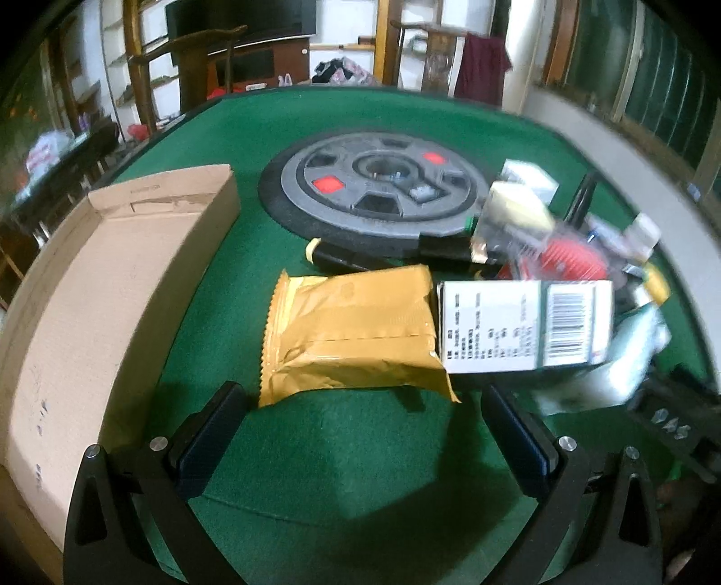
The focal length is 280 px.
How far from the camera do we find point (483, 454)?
107 millimetres

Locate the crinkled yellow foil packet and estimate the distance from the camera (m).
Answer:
[355,332], 0.112 m

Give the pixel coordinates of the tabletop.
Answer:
[342,459]

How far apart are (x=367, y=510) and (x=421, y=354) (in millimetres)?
70

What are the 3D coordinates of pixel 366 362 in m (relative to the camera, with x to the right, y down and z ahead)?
(0.002, 0.021, 0.105)

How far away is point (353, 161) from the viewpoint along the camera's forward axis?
24.6cm

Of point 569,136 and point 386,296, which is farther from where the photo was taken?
point 569,136

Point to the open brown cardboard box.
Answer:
[103,287]

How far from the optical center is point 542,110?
1.183m

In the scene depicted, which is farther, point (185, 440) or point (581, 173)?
point (581, 173)

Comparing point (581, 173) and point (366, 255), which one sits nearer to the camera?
point (366, 255)

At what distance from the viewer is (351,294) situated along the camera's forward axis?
0.402 feet

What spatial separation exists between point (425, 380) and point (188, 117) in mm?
646

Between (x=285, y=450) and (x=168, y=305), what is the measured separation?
0.096 m

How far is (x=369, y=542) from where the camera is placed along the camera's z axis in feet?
0.277

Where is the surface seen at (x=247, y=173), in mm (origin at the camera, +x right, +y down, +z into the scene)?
(-112, -130, 234)

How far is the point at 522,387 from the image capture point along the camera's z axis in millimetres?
119

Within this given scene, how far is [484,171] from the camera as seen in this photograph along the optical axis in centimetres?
25.9

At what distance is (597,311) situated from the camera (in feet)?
0.276

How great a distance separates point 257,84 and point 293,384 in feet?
7.959
